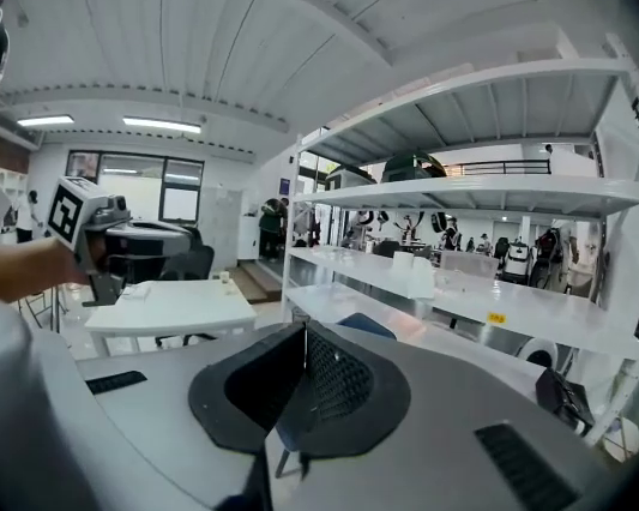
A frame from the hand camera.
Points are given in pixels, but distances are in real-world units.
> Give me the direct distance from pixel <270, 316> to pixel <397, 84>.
309 centimetres.
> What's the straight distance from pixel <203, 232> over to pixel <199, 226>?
16 centimetres.
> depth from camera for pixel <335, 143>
124 centimetres.
